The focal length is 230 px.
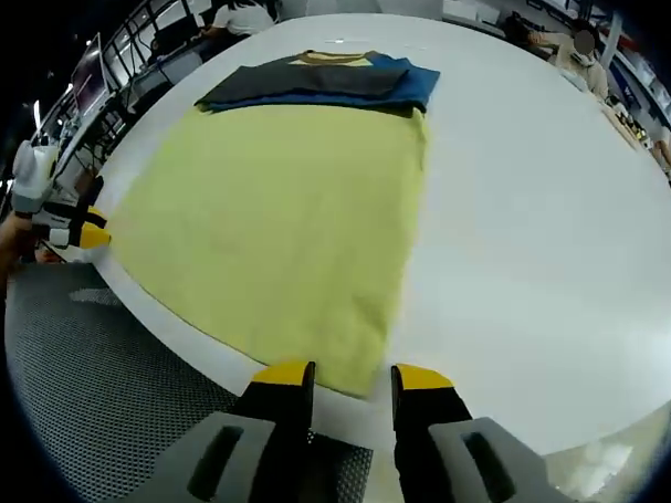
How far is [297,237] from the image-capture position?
0.154 m

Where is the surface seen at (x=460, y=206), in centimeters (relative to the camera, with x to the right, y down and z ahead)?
(8.9, -3.3, 14.9)

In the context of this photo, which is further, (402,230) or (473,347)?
(402,230)

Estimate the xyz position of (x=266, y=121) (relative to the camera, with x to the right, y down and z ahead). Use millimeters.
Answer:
(-77, -143, 220)

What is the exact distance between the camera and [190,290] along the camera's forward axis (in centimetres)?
14.9

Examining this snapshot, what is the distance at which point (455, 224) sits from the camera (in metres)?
0.143

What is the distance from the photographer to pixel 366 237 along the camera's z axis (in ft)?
0.483

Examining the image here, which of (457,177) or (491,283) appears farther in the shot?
(457,177)

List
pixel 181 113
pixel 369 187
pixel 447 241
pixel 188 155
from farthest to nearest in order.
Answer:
pixel 181 113, pixel 188 155, pixel 369 187, pixel 447 241

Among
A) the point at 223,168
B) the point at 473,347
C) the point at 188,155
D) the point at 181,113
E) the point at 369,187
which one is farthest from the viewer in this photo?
the point at 181,113

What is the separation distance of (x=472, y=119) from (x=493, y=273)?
17.5 centimetres

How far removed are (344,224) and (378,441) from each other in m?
0.137

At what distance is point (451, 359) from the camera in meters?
0.110

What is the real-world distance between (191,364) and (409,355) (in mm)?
145

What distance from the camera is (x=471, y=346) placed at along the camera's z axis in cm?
11.1

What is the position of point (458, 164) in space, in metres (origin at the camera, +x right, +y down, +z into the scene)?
(0.101, -0.074, 0.165)

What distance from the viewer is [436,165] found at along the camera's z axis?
16.6 centimetres

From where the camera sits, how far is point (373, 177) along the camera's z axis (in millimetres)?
167

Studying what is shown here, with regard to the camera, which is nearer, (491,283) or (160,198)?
(491,283)

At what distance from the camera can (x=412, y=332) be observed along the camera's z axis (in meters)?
0.120

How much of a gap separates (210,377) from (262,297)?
69mm

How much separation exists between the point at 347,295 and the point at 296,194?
0.085 metres

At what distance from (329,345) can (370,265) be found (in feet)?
0.173
